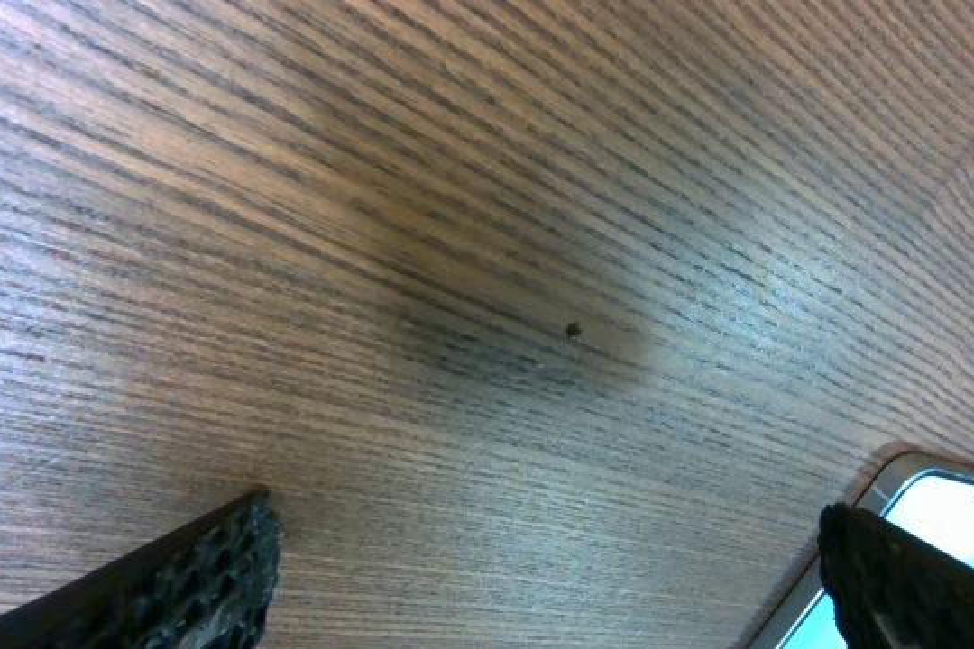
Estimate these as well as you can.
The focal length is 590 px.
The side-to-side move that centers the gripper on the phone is 114 mm to the right.
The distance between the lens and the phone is 163 mm.
